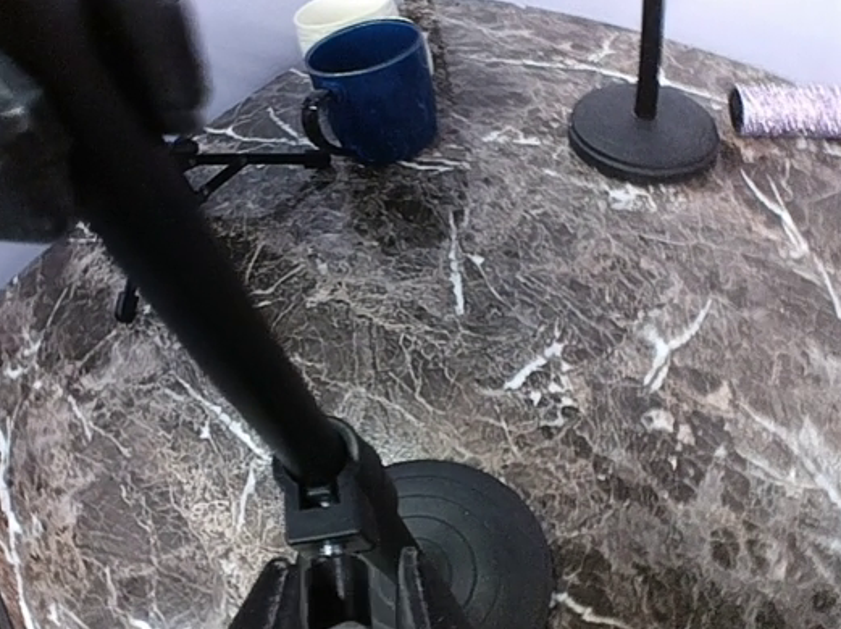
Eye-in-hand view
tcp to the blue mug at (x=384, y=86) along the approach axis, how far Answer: about 0.319 metres
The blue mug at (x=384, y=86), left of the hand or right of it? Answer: right
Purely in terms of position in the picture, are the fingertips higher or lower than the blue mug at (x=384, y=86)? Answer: lower
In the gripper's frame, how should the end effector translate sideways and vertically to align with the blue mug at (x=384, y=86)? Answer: right by 0.024 metres, up by 0.066 metres
